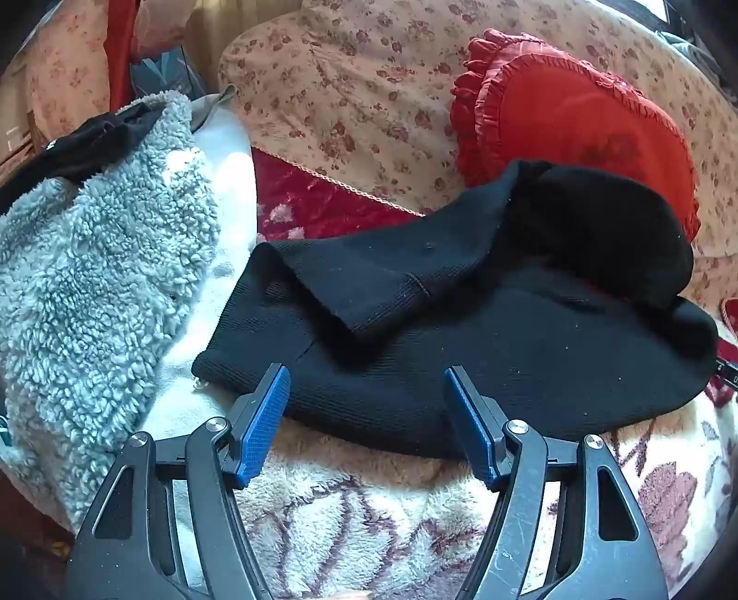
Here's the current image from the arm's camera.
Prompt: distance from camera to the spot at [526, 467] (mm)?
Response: 57 millimeters.

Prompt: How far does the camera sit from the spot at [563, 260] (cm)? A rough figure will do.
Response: 22 centimeters.

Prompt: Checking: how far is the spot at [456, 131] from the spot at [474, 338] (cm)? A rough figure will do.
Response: 31 centimeters.

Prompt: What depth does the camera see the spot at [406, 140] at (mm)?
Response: 371 millimeters.

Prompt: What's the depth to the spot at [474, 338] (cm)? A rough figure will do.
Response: 15 centimeters.

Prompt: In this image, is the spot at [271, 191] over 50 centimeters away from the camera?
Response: No.

